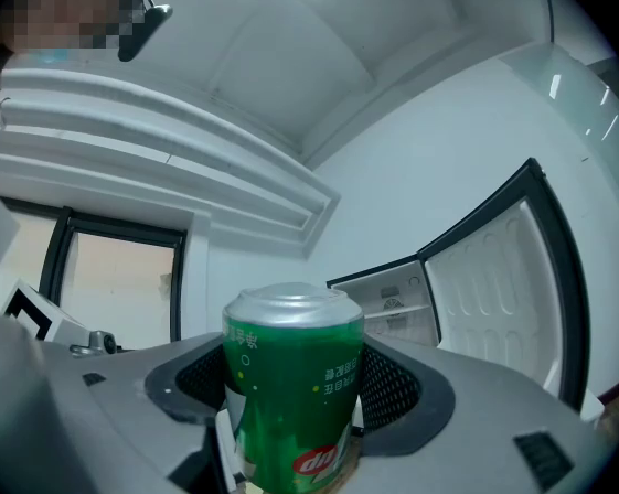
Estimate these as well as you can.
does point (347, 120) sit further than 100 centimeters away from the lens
Yes.
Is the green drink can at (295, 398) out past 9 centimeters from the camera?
No.
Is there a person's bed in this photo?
No, there is no bed in view.
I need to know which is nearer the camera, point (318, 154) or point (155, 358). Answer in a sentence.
Point (155, 358) is in front.
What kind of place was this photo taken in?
It was taken indoors, in a room with white walls and a white ceiling.
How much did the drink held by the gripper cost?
I can't tell from the photo what the drink cost.
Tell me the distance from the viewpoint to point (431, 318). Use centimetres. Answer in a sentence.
It's about 59.8 centimeters away.
